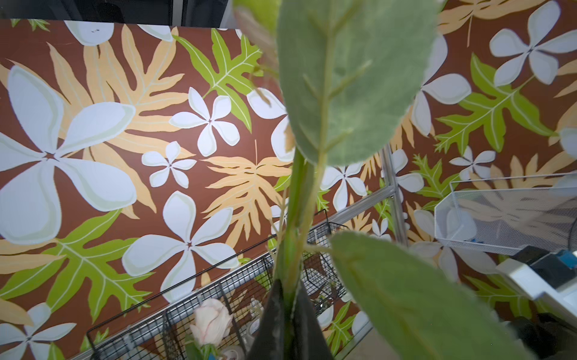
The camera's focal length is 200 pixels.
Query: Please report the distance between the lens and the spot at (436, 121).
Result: 62.4 cm
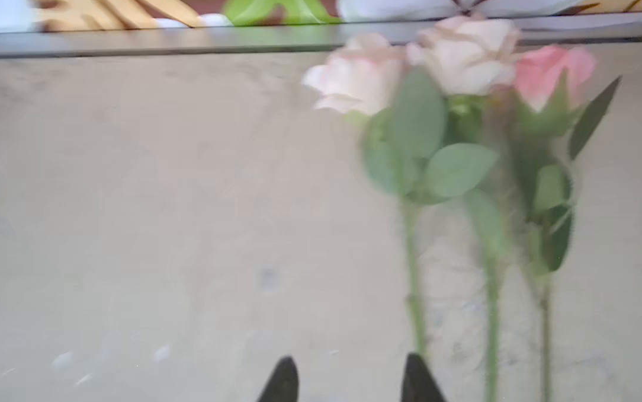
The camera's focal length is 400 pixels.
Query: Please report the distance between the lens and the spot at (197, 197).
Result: 32.9 cm
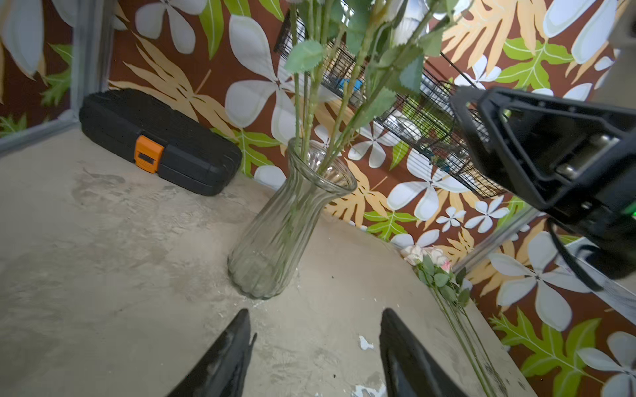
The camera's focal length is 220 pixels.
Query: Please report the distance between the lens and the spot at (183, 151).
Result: 38.2 cm
